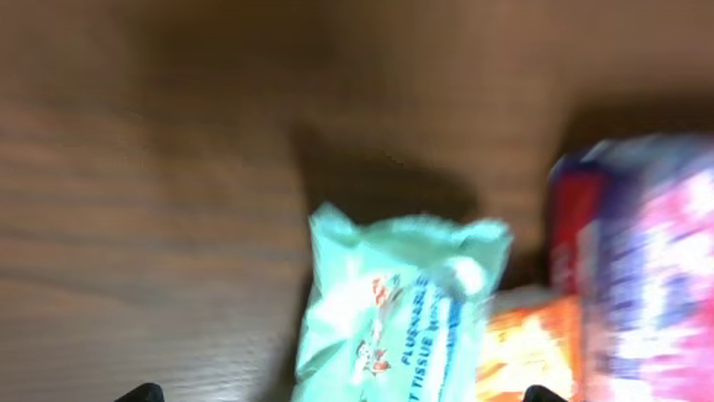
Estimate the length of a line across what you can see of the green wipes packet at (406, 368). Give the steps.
Actual size ≈ 6.3 cm
Edge pixels: (298, 347), (473, 382)
Size in the image = √((473 − 298)² + (382 − 347)²) = 178 px
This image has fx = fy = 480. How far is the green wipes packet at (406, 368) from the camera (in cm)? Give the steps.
Depth = focal length × actual size ÷ size in the image = 480 × 6.3 ÷ 178 = 17.0 cm
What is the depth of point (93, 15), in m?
0.162
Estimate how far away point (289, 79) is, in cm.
18.0
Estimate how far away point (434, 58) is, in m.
0.192
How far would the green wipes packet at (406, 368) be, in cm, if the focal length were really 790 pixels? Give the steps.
Depth = focal length × actual size ÷ size in the image = 790 × 6.3 ÷ 178 = 28.0 cm
